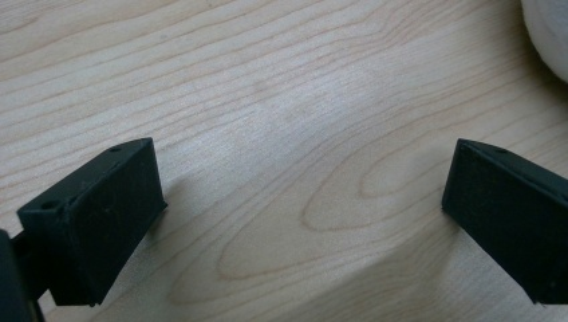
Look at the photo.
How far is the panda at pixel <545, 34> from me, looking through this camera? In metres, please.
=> ~0.101 metres
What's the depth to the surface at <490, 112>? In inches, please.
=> ~4.2 inches
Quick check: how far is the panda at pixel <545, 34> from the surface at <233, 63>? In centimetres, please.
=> ~11.2 centimetres
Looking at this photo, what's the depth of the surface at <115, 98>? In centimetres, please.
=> ~10.8 centimetres
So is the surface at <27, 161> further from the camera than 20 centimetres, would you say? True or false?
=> False
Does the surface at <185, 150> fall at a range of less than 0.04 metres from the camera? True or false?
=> False
